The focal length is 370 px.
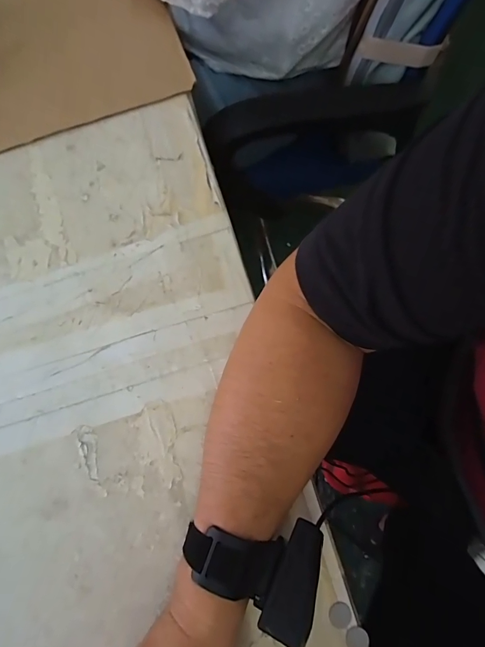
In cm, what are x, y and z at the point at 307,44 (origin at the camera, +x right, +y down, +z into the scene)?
(8.7, -37.6, 50.5)

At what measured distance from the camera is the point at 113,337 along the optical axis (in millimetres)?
344

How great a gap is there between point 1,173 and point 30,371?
0.705ft

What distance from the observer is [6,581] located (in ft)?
0.987

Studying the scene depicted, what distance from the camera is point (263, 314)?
0.264 metres

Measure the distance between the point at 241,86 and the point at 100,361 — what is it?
1.550 ft

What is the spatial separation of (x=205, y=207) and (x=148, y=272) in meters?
0.087

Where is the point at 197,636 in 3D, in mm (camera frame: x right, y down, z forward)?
(-28, 196, 226)

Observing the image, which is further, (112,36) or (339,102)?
(339,102)

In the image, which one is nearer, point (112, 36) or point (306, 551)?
point (306, 551)

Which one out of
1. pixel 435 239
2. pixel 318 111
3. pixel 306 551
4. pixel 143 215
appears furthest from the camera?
pixel 318 111

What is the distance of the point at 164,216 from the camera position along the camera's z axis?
0.372 meters

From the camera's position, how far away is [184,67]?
40.8 centimetres

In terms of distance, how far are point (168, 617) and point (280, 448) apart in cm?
13.1

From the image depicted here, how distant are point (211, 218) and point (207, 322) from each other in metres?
0.107

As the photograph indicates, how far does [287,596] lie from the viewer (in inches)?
9.58

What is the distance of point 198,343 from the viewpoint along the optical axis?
1.116 ft

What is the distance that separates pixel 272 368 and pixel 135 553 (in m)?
0.201

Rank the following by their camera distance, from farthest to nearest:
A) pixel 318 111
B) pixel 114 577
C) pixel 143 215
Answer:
pixel 318 111, pixel 143 215, pixel 114 577

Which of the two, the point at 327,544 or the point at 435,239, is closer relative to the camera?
the point at 435,239

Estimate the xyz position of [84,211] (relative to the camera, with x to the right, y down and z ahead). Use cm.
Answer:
(-15.9, -11.3, 37.8)

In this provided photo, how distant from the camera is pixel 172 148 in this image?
1.280 feet

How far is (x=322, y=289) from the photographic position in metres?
0.248
